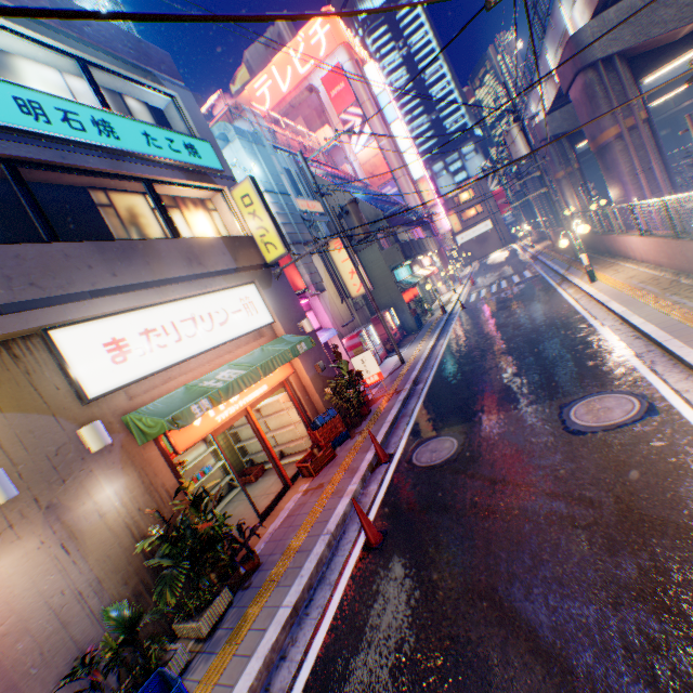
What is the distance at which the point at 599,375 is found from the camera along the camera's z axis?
24.0 feet

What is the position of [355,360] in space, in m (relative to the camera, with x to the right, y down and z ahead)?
(0.33, 0.49, 12.58)

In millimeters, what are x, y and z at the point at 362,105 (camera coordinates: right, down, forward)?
(1764, -27074, 38938)

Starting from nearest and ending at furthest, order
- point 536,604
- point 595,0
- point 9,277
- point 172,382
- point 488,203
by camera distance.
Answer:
1. point 536,604
2. point 9,277
3. point 172,382
4. point 595,0
5. point 488,203

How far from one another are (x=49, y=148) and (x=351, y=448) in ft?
29.8

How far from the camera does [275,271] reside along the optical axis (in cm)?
1098

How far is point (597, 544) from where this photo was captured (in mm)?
3986

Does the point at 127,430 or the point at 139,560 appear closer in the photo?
the point at 139,560

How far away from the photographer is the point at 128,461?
5957 mm

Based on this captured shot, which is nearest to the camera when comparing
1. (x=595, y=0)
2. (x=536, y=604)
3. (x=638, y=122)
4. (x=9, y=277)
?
(x=536, y=604)

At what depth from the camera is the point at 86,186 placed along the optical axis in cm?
757

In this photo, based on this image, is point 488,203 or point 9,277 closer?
point 9,277

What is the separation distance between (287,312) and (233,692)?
28.1ft

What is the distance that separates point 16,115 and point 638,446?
11.6m

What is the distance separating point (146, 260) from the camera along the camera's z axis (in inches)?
291

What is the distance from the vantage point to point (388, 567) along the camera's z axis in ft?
16.9

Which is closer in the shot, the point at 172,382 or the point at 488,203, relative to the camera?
the point at 172,382

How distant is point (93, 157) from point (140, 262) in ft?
7.85

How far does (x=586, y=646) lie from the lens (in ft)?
10.3

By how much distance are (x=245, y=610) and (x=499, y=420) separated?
591 centimetres

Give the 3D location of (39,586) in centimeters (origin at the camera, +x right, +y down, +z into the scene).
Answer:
(-404, 316, 456)

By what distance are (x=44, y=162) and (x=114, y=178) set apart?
1.33 m

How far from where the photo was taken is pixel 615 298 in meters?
10.5
